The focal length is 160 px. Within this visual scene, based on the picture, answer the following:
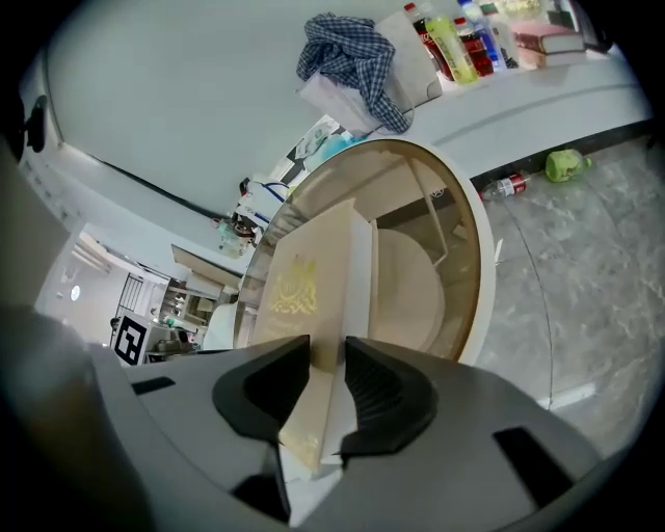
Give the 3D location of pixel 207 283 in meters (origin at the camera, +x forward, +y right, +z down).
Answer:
(1.953, -1.809, 0.317)

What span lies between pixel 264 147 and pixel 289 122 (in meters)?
0.18

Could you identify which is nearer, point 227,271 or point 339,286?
point 339,286

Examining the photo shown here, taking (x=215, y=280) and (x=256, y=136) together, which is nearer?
(x=256, y=136)

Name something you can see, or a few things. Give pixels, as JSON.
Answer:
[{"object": "book", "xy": [307, 282]}]

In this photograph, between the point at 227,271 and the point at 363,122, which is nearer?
the point at 363,122

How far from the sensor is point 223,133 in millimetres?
509

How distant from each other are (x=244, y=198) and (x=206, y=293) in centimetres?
218.0

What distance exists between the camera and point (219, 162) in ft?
2.15

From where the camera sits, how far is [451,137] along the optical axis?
12.32 inches

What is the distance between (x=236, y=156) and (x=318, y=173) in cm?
54.2

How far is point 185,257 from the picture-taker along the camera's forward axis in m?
1.30

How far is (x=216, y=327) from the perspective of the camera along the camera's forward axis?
67.7 cm

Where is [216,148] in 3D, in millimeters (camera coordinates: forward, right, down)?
(575, -564, -562)

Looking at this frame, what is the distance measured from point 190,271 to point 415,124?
265.0 centimetres

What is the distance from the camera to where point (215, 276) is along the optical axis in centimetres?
168.4

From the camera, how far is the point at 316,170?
0.42m

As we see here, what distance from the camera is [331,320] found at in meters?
0.11
